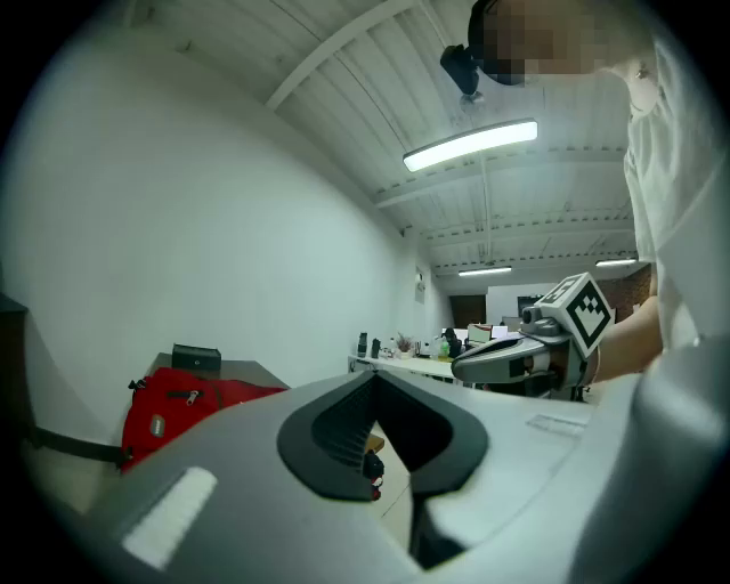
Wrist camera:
1. If you measured straight from the spot at pixel (481,202) to the spot at pixel (404,209) with a ruler, what would you get? Round it. Write numbers in words.
one hundred seventeen centimetres
2. Tell me the distance from the viewpoint to the spot at pixel (404,209). Round it. Write numbers in words.
two hundred fifty-two centimetres
3. Ranking the spot at pixel (242,276) and the spot at pixel (481,202) by distance from the camera, which comes out farther?
the spot at pixel (481,202)
4. Compared with the spot at pixel (257,225), is the spot at pixel (519,251) closer to the camera? True or false?
false
5. Tell me the distance from the camera to the spot at pixel (381,256). Round it. Write numbers in words.
two hundred thirty-two centimetres
6. what is distance of the spot at pixel (302,167) to the camera
Round it. Write numbers in words.
one hundred thirty-two centimetres
7. In the actual world, the spot at pixel (519,251) is how far from the spot at pixel (257,225)? Round it. Write numbers in words.
four hundred sixty-nine centimetres
8. what's the real distance the spot at pixel (242,276) to the spot at pixel (302,167)
Round it. Write numbers in words.
one hundred twelve centimetres
